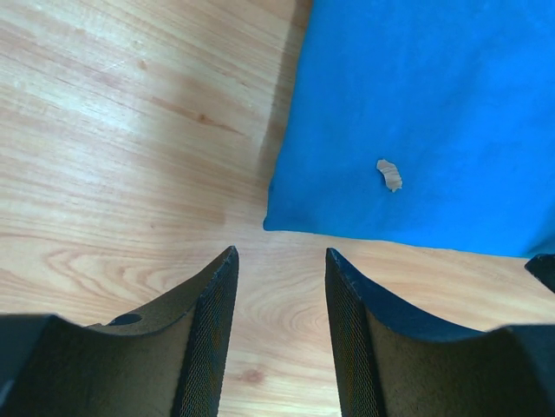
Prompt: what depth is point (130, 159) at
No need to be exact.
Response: Estimated at 14 cm.

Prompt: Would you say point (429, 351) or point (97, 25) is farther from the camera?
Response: Point (97, 25).

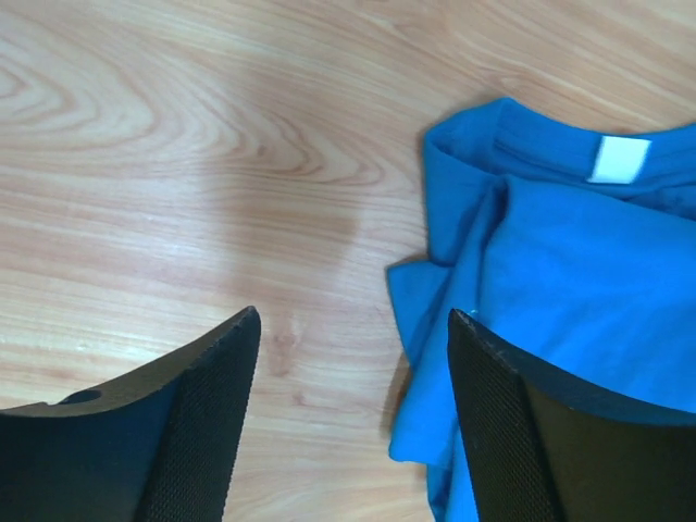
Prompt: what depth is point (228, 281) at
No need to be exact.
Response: Estimated at 20 cm.

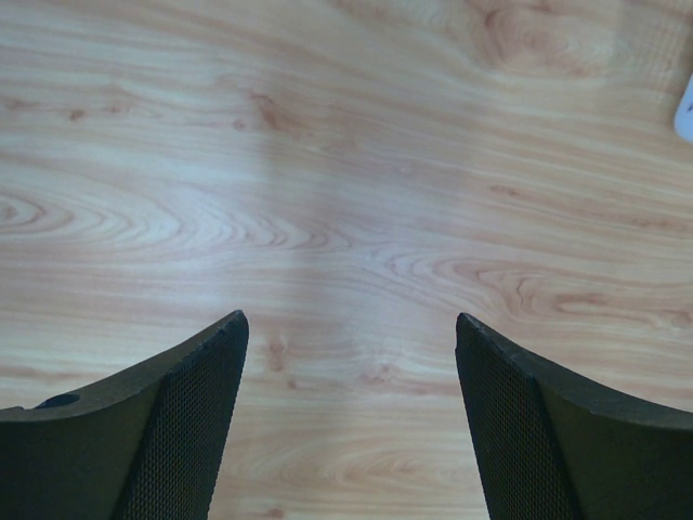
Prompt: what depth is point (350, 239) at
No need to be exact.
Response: Estimated at 31 cm.

